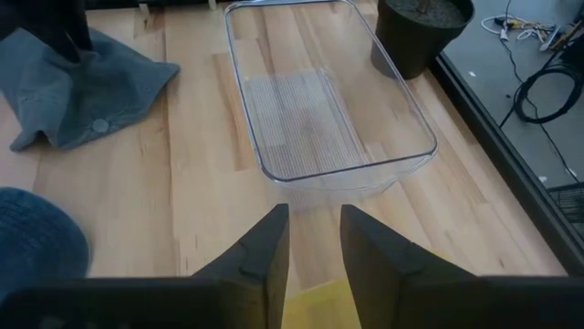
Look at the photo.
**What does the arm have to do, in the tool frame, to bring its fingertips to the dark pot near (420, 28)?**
Right 14.3 centimeters, then up 8.6 centimeters, then forward 29.4 centimeters.

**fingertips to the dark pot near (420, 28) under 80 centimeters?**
Yep.

